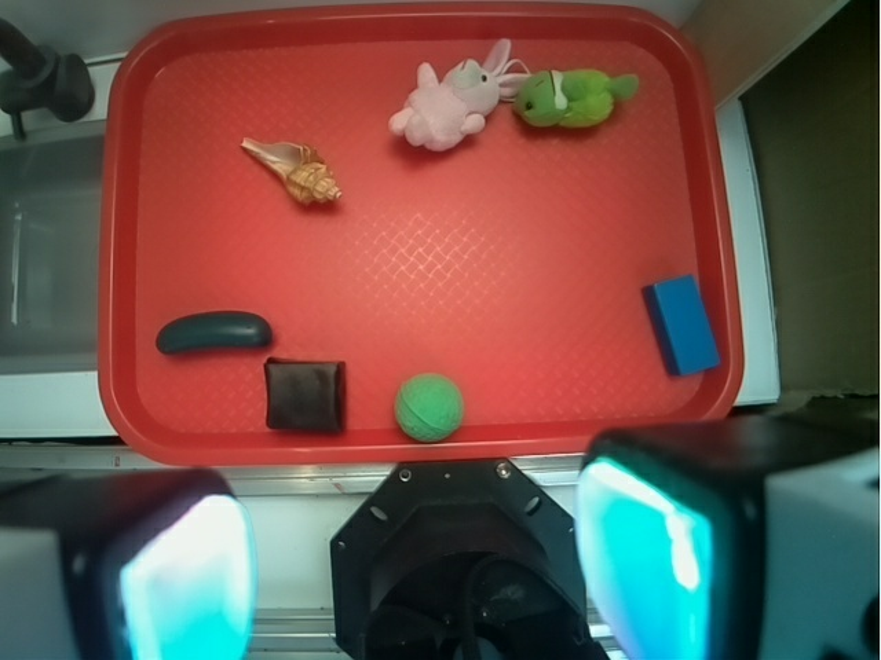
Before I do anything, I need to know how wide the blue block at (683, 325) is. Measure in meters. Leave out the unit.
0.034

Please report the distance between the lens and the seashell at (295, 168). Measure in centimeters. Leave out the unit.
27.2

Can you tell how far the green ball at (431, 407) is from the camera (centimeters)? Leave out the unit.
25.0

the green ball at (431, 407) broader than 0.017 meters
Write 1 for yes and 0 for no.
1

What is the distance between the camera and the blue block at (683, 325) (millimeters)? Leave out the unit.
279

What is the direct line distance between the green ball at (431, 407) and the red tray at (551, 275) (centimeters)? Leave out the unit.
11.9

